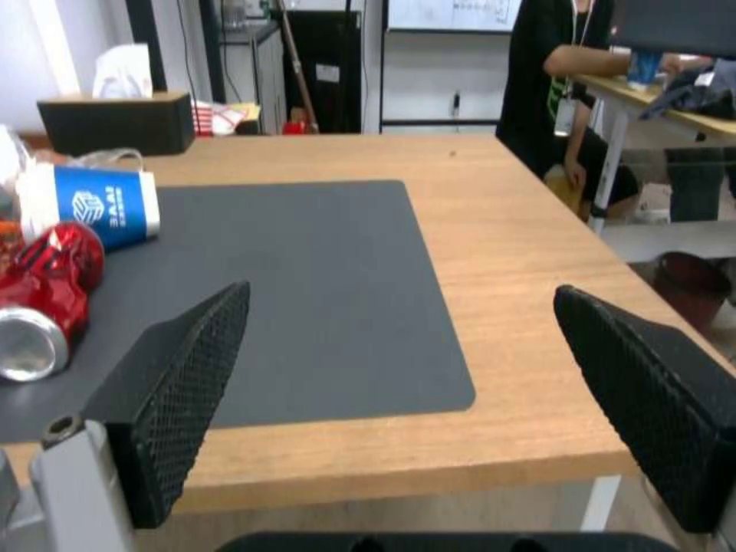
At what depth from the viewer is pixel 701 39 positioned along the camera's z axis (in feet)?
3.29

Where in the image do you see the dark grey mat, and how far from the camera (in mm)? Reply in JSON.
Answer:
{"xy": [307, 291], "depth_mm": 380}

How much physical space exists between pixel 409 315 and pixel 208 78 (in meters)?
1.29

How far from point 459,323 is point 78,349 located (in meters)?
0.34

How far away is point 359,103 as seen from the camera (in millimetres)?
2724

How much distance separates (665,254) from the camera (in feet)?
4.65

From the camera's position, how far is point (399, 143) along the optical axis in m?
0.75

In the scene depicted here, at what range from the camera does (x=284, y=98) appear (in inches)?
106.41

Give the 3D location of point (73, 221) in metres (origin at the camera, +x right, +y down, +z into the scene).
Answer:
(-0.313, -0.045, 0.386)

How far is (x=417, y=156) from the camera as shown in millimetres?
695

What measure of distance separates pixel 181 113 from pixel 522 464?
718mm

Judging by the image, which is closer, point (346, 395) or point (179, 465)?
point (179, 465)

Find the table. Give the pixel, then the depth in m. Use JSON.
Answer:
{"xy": [506, 253], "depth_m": 0.433}

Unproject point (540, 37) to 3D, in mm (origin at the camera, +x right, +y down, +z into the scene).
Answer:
(699, -740, 1510)

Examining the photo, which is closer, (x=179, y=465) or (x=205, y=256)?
(x=179, y=465)

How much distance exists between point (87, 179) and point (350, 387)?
348 millimetres

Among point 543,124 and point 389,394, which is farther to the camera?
point 543,124

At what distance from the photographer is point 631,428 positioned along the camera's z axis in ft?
0.29

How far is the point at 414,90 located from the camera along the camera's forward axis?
2820 millimetres
